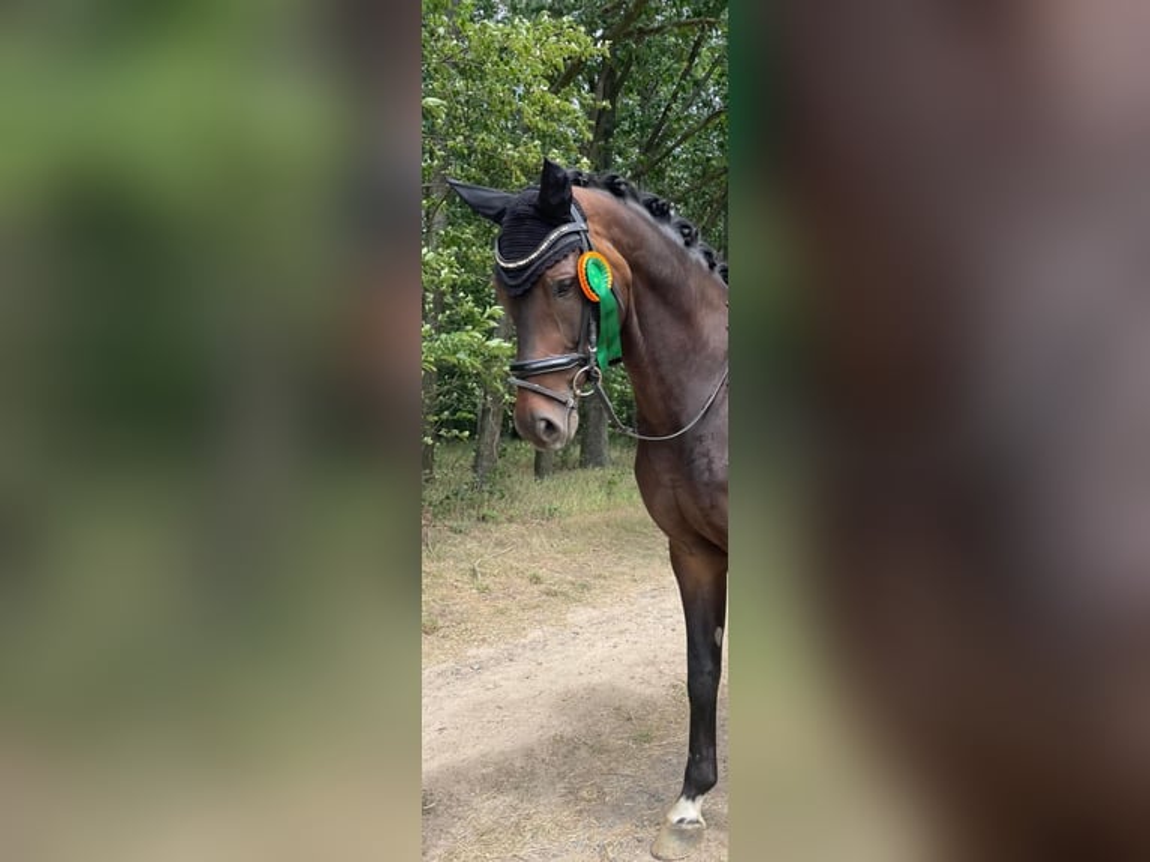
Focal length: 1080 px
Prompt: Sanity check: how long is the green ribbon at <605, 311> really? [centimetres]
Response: about 25.1 cm

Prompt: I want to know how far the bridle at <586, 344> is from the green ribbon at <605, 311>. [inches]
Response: about 3.5 in

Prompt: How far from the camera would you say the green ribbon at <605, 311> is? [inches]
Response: about 100.2 in

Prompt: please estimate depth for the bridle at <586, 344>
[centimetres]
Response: about 255.3 cm

